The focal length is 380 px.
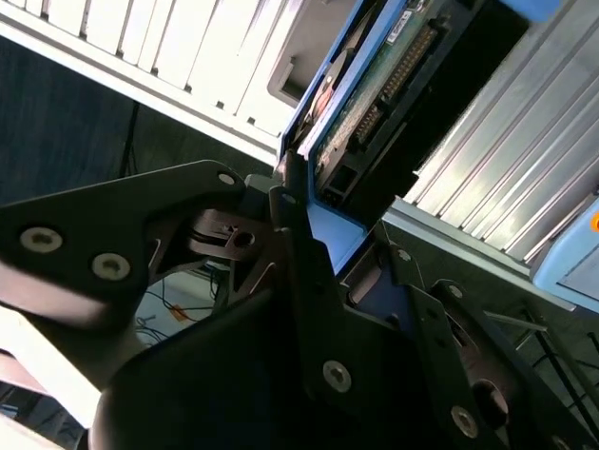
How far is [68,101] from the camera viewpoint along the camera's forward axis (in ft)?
4.14

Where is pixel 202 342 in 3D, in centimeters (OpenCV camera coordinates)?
(-1.7, 2.1, 6.6)

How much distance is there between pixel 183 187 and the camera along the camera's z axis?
97 mm

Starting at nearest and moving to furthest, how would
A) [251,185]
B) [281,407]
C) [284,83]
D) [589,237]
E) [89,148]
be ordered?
1. [281,407]
2. [251,185]
3. [284,83]
4. [589,237]
5. [89,148]

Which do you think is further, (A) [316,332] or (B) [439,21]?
(B) [439,21]

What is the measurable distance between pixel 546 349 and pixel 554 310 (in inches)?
6.47

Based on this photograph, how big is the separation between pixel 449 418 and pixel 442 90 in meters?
0.09

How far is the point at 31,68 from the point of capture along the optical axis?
3.967ft

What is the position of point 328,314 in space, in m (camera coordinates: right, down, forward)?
(0.006, 0.018, 0.077)

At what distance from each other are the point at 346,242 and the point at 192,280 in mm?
1401

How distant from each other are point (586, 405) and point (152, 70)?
2.02 m

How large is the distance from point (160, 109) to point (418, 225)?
364mm

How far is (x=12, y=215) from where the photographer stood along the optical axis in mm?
68

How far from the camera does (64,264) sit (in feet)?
0.21

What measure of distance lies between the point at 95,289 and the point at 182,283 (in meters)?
1.47

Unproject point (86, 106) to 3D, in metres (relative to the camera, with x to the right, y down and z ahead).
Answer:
(-0.728, -0.405, 1.268)

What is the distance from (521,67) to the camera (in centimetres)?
40.9

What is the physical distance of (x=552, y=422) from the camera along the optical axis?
0.279ft

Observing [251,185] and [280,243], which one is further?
[251,185]

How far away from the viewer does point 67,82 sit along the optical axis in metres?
1.23

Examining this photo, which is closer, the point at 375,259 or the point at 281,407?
the point at 281,407

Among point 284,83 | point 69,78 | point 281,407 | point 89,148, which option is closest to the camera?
point 281,407

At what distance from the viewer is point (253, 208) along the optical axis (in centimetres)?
11.0
